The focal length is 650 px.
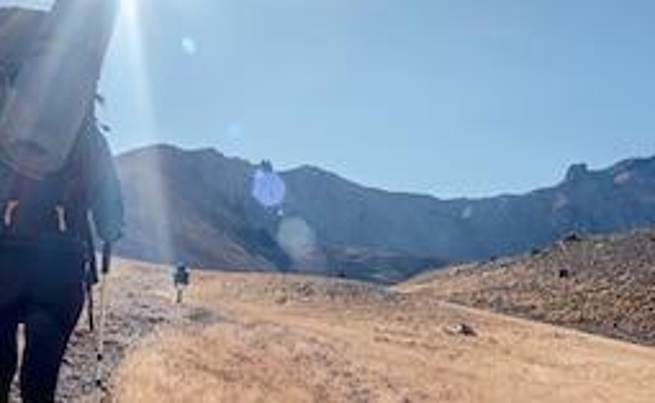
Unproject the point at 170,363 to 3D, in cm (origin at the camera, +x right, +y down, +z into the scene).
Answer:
(-348, 365, 1397)

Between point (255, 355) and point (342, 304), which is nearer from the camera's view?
point (255, 355)

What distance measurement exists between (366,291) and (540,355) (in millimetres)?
23207

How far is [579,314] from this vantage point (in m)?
69.7

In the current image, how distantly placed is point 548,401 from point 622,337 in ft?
151

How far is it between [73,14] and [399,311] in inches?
2019

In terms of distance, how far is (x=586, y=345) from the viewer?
1924 inches

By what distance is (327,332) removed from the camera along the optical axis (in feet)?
116

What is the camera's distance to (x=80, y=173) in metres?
5.00

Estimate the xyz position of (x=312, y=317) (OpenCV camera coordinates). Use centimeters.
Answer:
(-121, 894, 4803)

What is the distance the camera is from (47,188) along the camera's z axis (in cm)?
481

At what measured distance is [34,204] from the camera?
4.72 meters

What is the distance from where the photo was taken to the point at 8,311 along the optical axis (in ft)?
15.1

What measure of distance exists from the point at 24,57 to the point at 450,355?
105 ft

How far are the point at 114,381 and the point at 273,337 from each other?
14.8 meters

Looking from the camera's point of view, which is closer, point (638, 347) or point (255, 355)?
point (255, 355)

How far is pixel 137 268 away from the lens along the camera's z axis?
60.5 meters

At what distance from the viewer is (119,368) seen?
12.9 metres

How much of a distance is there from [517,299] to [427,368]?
184 feet

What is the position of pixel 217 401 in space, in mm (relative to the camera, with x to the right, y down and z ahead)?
(-1873, 3427, 10583)
